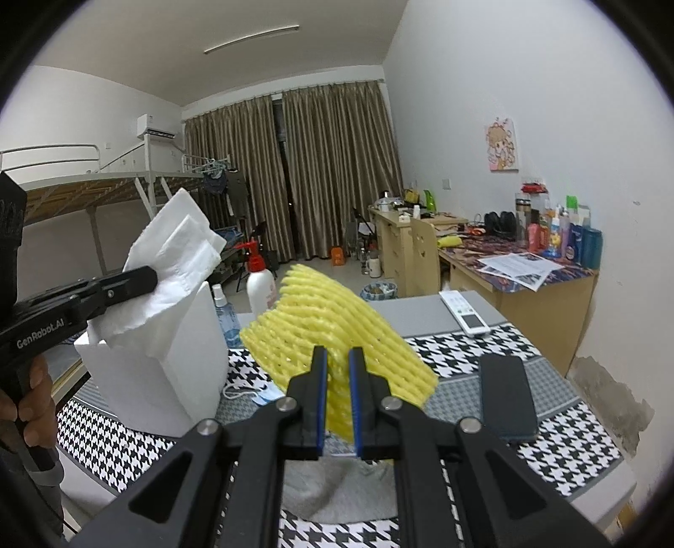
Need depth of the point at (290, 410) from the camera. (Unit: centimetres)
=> 7.5 centimetres
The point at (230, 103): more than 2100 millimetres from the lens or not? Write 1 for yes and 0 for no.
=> 1
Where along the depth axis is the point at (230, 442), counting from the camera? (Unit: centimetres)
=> 6.4 centimetres
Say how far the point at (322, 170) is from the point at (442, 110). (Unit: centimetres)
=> 219.1 centimetres
